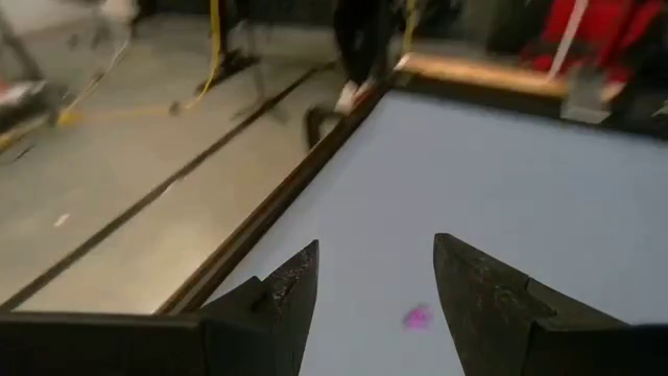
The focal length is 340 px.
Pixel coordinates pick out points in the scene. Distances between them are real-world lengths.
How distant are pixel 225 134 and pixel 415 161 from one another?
192.1 centimetres

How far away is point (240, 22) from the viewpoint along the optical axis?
3.281 meters

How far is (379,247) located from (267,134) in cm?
190.1

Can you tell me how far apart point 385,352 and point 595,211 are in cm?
28.7

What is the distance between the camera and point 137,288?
1317 millimetres

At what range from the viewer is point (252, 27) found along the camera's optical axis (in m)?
3.749

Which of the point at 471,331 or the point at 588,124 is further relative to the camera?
the point at 588,124

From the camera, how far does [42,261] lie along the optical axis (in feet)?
4.741

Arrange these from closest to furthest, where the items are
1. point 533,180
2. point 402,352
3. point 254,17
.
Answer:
point 402,352, point 533,180, point 254,17

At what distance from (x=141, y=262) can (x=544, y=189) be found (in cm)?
150.1

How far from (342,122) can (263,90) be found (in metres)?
2.294

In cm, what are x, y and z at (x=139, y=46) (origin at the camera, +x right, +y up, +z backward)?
(-208.8, 153.2, -353.9)

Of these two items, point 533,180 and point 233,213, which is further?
point 233,213

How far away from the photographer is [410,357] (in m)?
0.265

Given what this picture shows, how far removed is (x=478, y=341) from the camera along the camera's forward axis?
0.077 meters

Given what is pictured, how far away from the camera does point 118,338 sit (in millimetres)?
36

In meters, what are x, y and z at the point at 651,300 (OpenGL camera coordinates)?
(0.273, -0.094, -0.291)

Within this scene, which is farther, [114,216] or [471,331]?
[114,216]

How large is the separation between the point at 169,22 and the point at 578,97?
478.1cm

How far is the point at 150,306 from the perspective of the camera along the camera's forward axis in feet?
4.114

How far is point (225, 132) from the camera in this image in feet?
7.163

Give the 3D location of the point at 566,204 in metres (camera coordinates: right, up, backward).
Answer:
(0.260, -0.014, -0.380)

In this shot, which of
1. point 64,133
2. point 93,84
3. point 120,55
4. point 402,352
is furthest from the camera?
point 120,55
